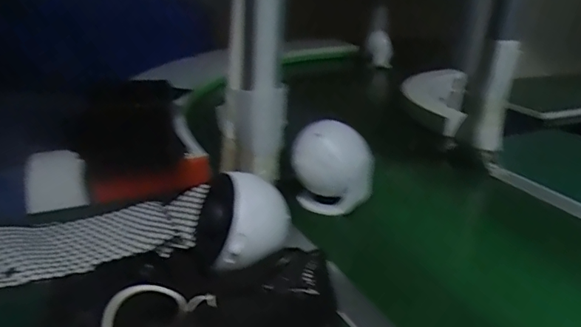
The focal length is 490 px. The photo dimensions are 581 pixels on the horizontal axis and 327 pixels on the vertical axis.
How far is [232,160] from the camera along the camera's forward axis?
677 millimetres

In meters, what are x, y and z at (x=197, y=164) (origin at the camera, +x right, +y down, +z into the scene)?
(-0.148, 0.002, 0.786)

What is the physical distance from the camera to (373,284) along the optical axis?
955 mm

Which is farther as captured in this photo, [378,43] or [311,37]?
[378,43]

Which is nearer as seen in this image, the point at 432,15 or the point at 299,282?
the point at 299,282

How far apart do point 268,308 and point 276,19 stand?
333 millimetres

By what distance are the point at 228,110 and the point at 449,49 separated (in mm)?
1066

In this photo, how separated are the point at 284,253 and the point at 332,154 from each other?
0.826 ft

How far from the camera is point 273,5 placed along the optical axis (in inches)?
22.07

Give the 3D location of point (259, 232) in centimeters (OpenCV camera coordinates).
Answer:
(-2.9, 6.5, 46.4)

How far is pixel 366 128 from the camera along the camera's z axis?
173.2 centimetres

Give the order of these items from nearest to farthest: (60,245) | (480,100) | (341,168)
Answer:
(60,245)
(341,168)
(480,100)

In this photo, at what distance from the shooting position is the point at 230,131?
66.0 centimetres

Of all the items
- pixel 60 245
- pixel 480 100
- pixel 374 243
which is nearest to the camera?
pixel 60 245

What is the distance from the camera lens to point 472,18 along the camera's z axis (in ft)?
4.740

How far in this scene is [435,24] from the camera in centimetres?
151.2

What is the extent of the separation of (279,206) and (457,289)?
0.636m

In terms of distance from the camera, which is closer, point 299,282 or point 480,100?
point 299,282

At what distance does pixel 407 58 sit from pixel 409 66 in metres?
0.029

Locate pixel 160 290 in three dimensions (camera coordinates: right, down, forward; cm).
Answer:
(-10.4, 10.1, 39.1)

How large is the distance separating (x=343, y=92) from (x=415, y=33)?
0.296m

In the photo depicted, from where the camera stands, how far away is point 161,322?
15.11 inches

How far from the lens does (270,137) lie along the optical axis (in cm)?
63.7
